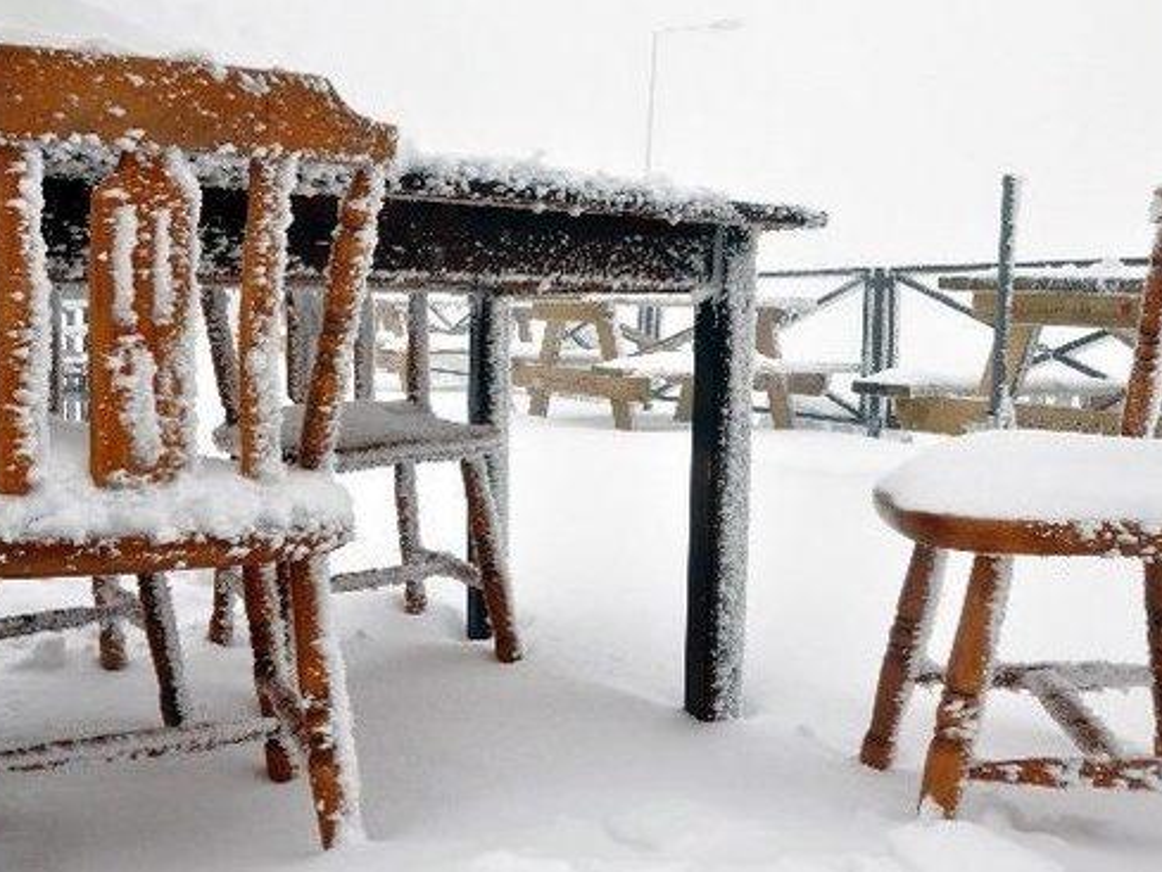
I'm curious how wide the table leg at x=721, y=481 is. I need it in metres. 0.08
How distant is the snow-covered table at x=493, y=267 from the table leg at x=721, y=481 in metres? 0.47
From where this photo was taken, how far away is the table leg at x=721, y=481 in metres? 2.02
